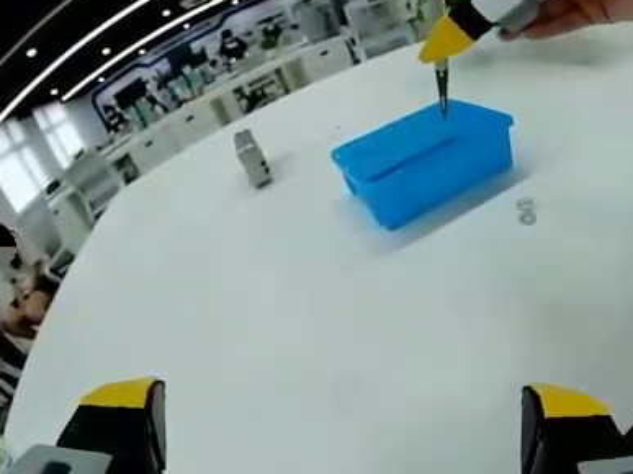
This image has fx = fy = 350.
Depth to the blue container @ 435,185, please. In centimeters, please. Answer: The blue container @ 435,185 lies at roughly 29.9 cm from the camera.
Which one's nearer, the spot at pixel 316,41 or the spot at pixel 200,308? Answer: Comparing how far the spot at pixel 316,41 and the spot at pixel 200,308 are from the camera, the nearer is the spot at pixel 200,308.
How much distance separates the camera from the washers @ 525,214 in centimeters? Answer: Along the camera's viewing axis, the washers @ 525,214 is 25.2 cm out.
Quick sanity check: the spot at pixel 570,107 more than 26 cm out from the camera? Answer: Yes.
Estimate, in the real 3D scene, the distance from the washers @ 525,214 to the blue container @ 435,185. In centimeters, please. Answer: The estimated distance from the blue container @ 435,185 to the washers @ 525,214 is 8.7 cm.
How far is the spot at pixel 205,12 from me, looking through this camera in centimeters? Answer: The depth of the spot at pixel 205,12 is 426.5 cm.
